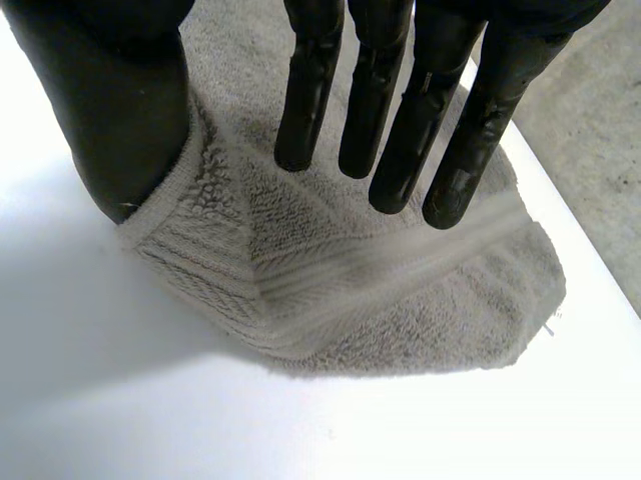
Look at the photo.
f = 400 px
is the point at (628, 210) closer than 20 cm to the camera
Return JSON.
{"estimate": false}
distance camera the point at (64, 341)
(in centimetres) Return JSON.
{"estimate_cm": 14.0}
Which is more close to camera, the point at (624, 185) or the point at (164, 448)? Return JSON.
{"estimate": "point at (164, 448)"}
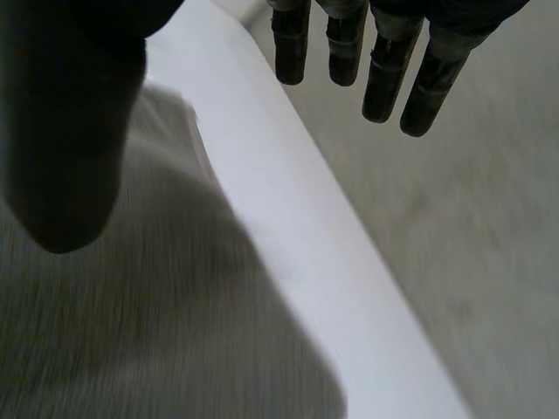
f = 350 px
is the point at (554, 103) closer than 100 cm to the camera
Return JSON.
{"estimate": true}
distance camera the point at (389, 231)
(in centimetres) Return JSON.
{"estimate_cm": 61.0}
Which is more close to camera, the point at (462, 333) or the point at (276, 192)? Return JSON.
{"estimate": "point at (276, 192)"}
